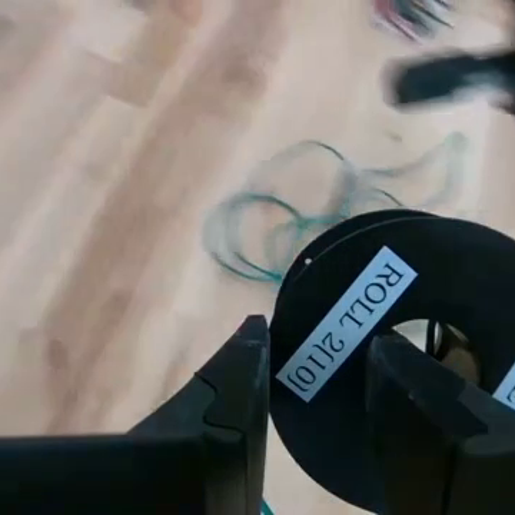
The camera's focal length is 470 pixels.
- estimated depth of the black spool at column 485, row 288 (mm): 102
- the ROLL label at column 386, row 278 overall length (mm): 37
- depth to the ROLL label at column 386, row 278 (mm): 101
